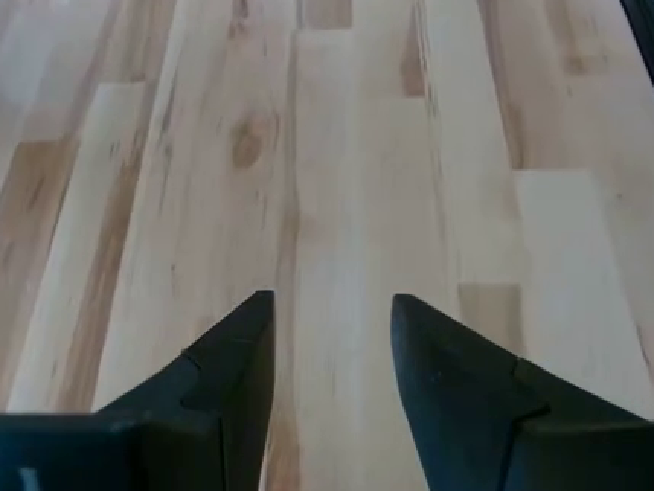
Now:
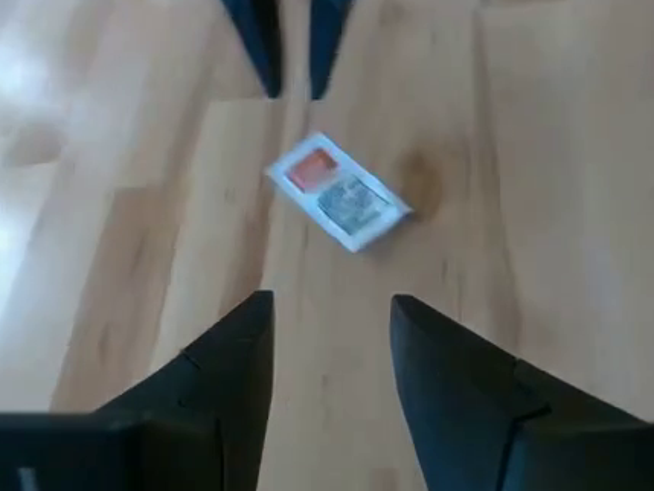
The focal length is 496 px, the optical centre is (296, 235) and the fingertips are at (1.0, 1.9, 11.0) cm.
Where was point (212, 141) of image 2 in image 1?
[100, 109]
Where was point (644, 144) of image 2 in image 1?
[381, 124]
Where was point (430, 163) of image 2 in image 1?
[253, 132]
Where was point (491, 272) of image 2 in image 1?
[285, 197]
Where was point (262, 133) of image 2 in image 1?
[139, 103]
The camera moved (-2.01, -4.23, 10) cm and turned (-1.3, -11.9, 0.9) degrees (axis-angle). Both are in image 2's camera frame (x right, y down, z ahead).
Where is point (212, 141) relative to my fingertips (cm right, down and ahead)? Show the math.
Same point in image 1: (100, 109)
Lens distortion: small
Corrected for the turn = (100, 109) rotated by (1.3, 11.9, -0.9) degrees = (209, 107)
Parallax in y = 107 - 141 = -34 px
Pixels from centre = 107 - 235 = -128 px
Depth = (focal length · move down - pixels from centre · move ahead) / parallax = (496 · (-4.23) - (-128) · 10) / (-34) = (-2098.08 - (-1280)) / (-34) = -818.08 / (-34) = 24.1 cm
Right of the camera = (x - centre x) · depth / focal length = (212 - 296) · 24.1 / 496 = -4.1 cm
Down from the camera = (y - centre y) · depth / focal length = (141 - 235) · 24.1 / 496 = -4.6 cm
Offset = (right, down, depth) - fingertips = (-4.1, -4.6, 24.1) - (1.0, 1.9, 11.0) = (-5.1, -6.5, 13.1) cm
Would closing now pinch that exact spot? no
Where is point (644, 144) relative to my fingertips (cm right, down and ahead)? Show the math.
Same point in image 1: (381, 124)
Lens distortion: small
Corrected for the turn = (381, 124) rotated by (1.3, 11.9, -0.9) degrees = (491, 103)
Parallax in x = 491 - 644 = -153 px
Pixels from centre = 491 - 296 = 195 px
Depth = (focal length · move right - pixels from centre · move ahead) / parallax = (496 · (-2.01) - 195 · 10) / (-153) = (-996.96 - 1950) / (-153) = -2946.96 / (-153) = 19.3 cm
Right of the camera ≈ 13.7 cm
Down from the camera ≈ -3.6 cm
Offset = (right, down, depth) - fingertips = (13.7, -3.6, 19.3) - (1.0, 1.9, 11.0) = (12.7, -5.5, 8.3) cm
Would closing now pinch that exact spot? no
